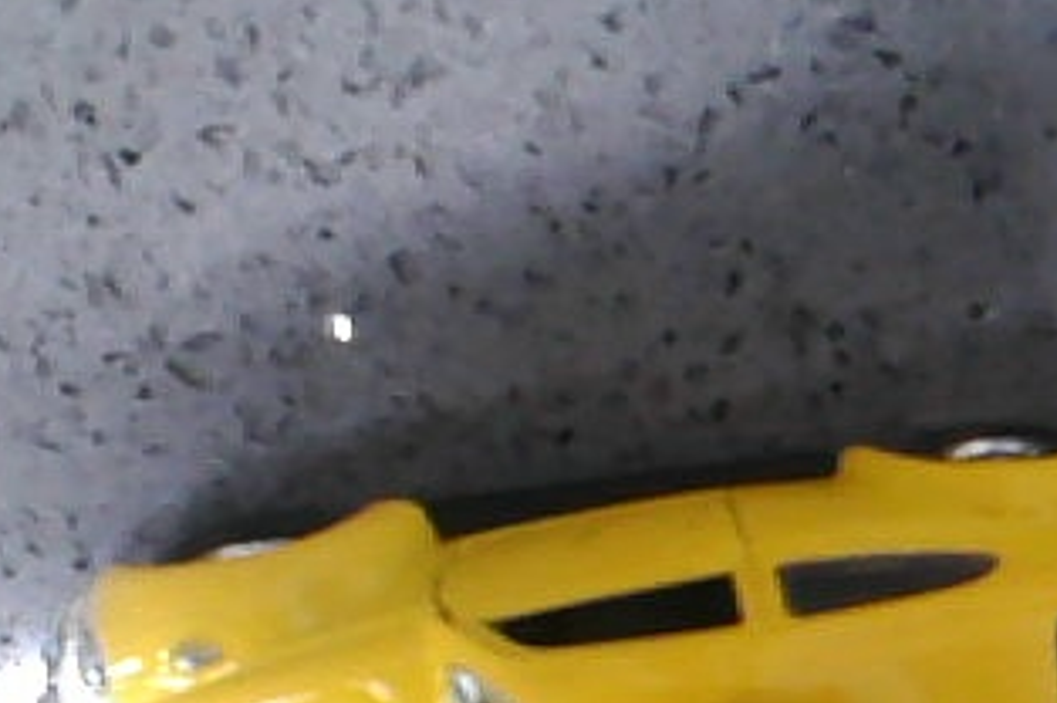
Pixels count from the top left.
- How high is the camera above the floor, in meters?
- 0.162 m
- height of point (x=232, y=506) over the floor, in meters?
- 0.000 m
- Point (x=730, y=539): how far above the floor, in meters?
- 0.032 m
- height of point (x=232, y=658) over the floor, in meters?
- 0.030 m
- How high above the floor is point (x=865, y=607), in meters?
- 0.038 m
